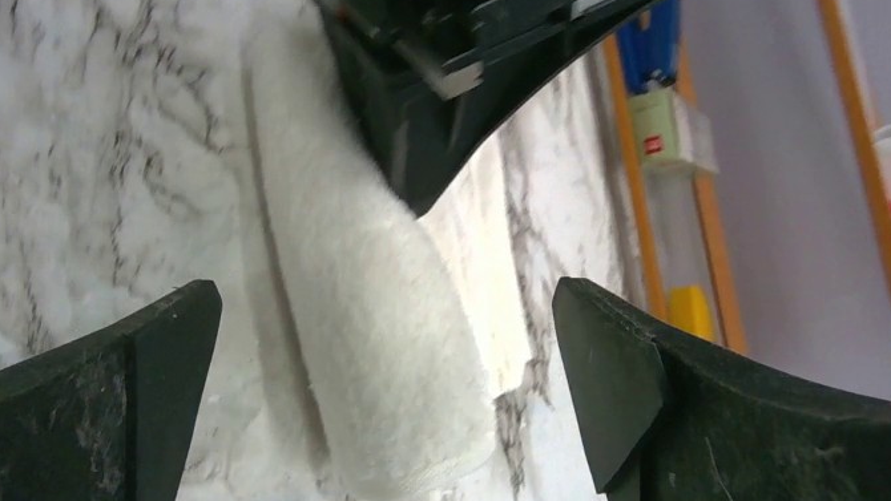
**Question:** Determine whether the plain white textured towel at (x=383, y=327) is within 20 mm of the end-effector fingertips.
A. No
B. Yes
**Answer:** A. No

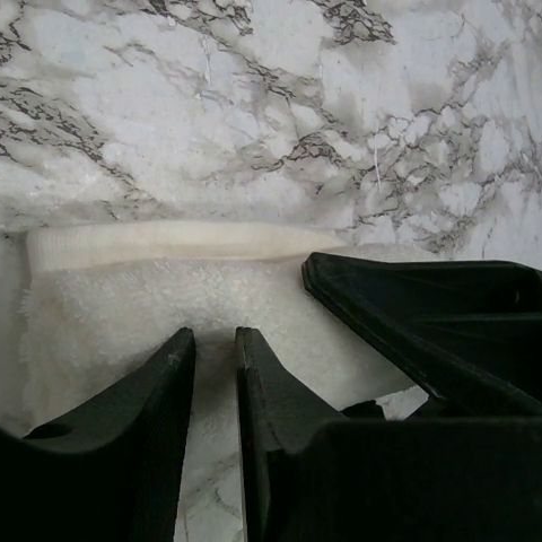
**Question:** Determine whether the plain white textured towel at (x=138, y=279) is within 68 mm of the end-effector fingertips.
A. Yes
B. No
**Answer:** A. Yes

